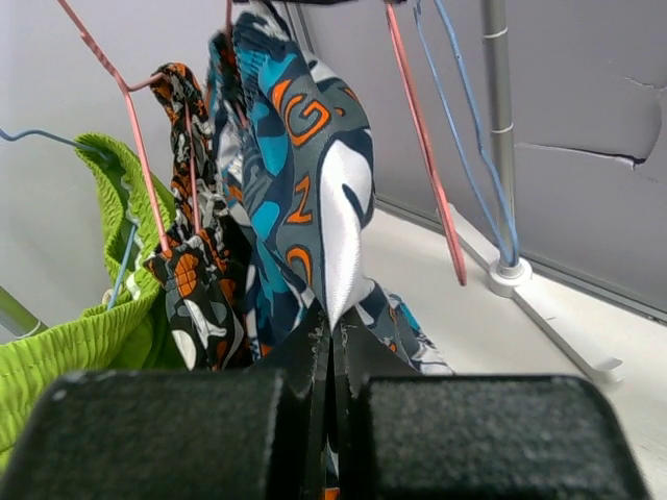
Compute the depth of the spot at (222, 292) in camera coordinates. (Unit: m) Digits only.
0.279
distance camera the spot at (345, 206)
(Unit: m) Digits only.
0.125
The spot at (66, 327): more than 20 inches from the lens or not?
No
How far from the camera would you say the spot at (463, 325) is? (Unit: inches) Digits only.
21.3
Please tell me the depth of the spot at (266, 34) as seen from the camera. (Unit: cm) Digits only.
16.7
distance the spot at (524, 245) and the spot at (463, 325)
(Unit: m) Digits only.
0.192
